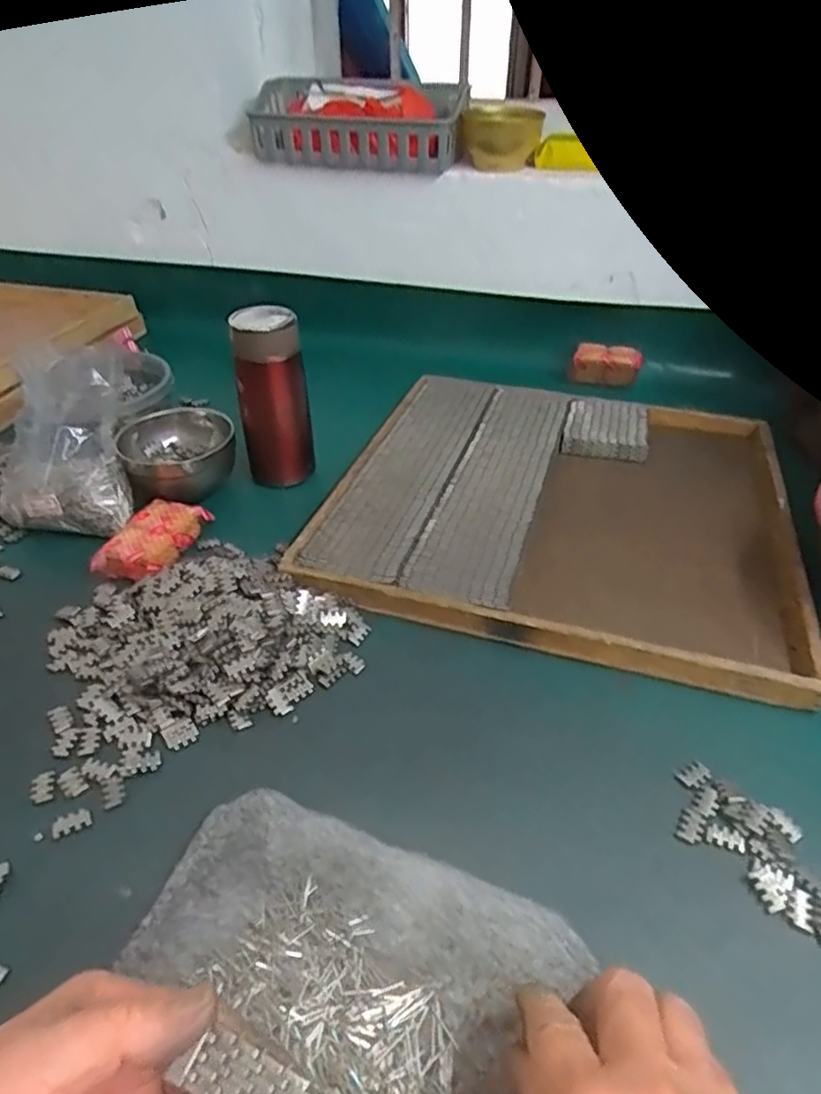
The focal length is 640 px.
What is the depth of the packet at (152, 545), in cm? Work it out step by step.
Opposite edges: (91, 571), (213, 516)
Actual size ≈ 11.5 cm
Size in pixels = √((213 - 91)² + (571 - 516)²) = 134 px
Depth = focal length × actual size / size in pixels = 640 × 11.5 / 134 = 54.9 cm
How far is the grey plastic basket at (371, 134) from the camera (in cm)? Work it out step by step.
Opposite edges: (247, 120), (459, 129)
Actual size ≈ 26.3 cm
Size in pixels = √((459 - 247)² + (129 - 120)²) = 212 px
Depth = focal length × actual size / size in pixels = 640 × 26.3 / 212 = 79.4 cm
